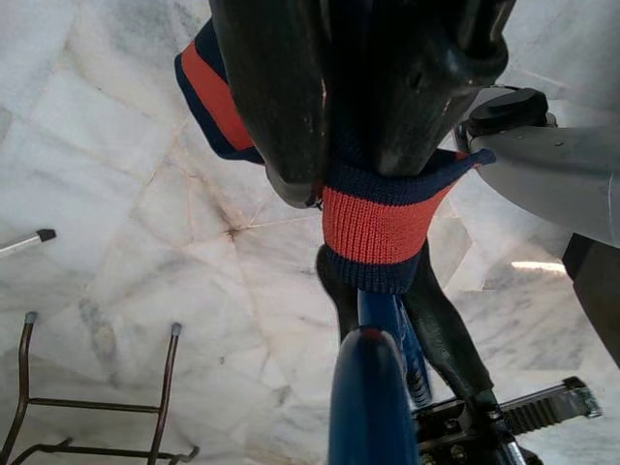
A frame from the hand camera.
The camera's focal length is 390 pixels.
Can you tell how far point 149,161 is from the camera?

Approximately 84.9 cm

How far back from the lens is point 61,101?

Approximately 78.5 cm

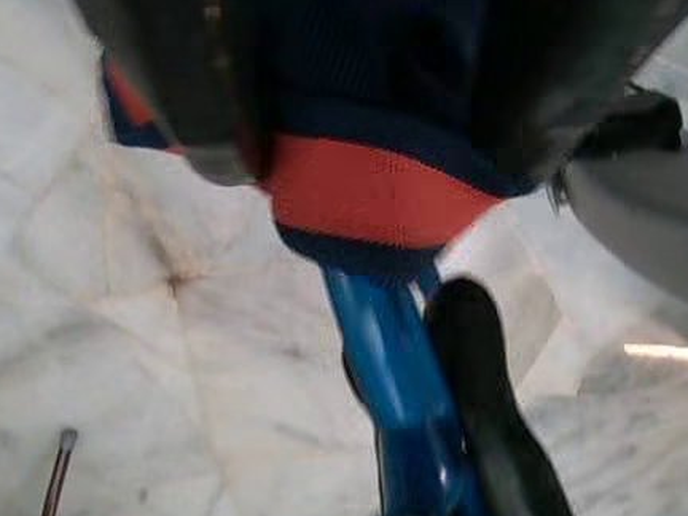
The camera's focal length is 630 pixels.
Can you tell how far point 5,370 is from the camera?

Approximately 99.2 cm

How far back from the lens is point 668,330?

Approximately 99.7 cm

